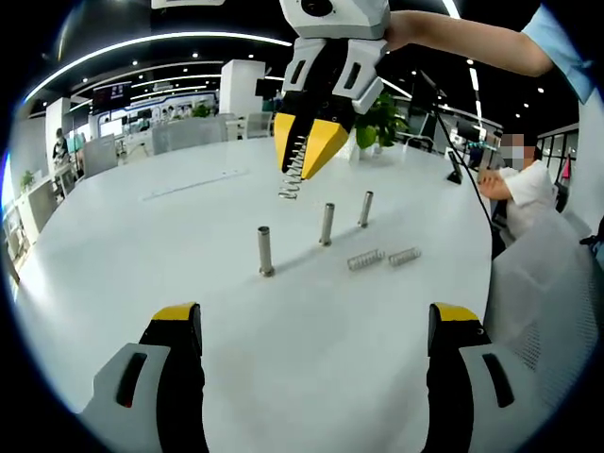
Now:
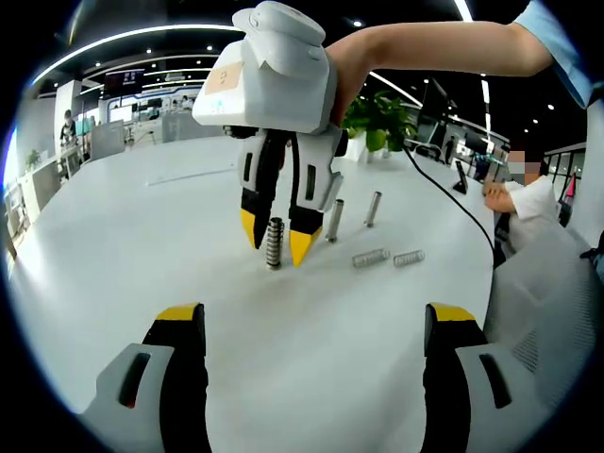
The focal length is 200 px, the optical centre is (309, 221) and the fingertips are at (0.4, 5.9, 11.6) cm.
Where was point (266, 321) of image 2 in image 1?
[263, 326]
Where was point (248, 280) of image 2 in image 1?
[243, 288]
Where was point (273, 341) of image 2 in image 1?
[270, 345]
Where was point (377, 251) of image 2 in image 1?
[372, 252]
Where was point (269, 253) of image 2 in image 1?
[261, 261]
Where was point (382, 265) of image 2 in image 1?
[377, 266]
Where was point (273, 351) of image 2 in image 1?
[271, 355]
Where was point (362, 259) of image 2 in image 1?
[358, 261]
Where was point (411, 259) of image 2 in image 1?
[407, 257]
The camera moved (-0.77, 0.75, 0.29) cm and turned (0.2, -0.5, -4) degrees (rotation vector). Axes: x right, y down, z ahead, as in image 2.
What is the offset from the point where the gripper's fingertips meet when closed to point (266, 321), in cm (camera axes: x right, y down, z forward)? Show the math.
In image 1: (263, 326)
Lens distortion: too large to triangulate
Estimated depth ~ 15.0 cm
Right of the camera ~ -3.6 cm
Down from the camera ~ 8.4 cm
From the fingertips = (right, down, depth) - fingertips = (-3.6, 8.4, 15.0) - (0.4, 5.9, 11.6) = (-4.0, 2.5, 3.4) cm
Between the fingers? no
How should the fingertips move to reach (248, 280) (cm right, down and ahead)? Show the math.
In image 1: (243, 288)
Lens distortion: small
Without the rotation = (243, 288) rotated by (-0.2, 0.5, 4) degrees = (240, 284)
Parallax in x = 240 - 248 = -8 px, too small to triangulate
Estimated depth ~ 18.6 cm
Right of the camera ~ -6.0 cm
Down from the camera ~ 5.9 cm
From the fingertips = (right, down, depth) - fingertips = (-6.0, 5.9, 18.6) - (0.4, 5.9, 11.6) = (-6.4, 0.0, 7.0) cm
Between the fingers? no
